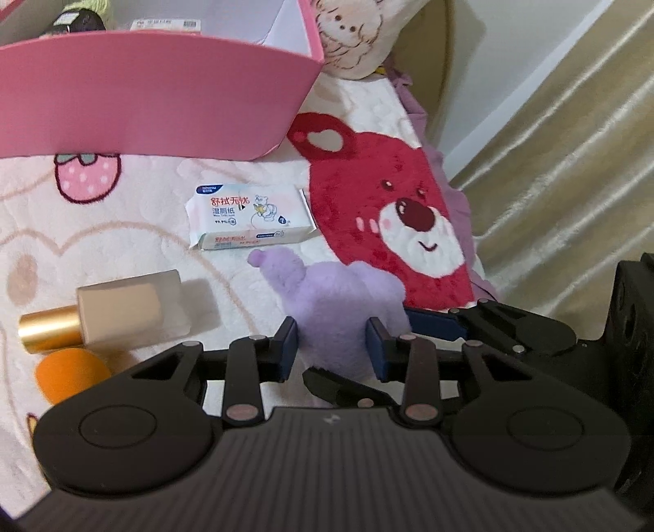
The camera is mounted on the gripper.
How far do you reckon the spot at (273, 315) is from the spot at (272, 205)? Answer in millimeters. approximately 77 millimeters
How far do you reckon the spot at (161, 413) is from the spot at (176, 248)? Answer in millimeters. approximately 153 millimeters
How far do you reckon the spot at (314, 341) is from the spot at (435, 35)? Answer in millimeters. approximately 607 millimeters
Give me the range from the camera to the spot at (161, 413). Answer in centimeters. approximately 5.3 centimeters
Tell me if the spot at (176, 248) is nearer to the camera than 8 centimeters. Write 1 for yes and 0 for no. 0
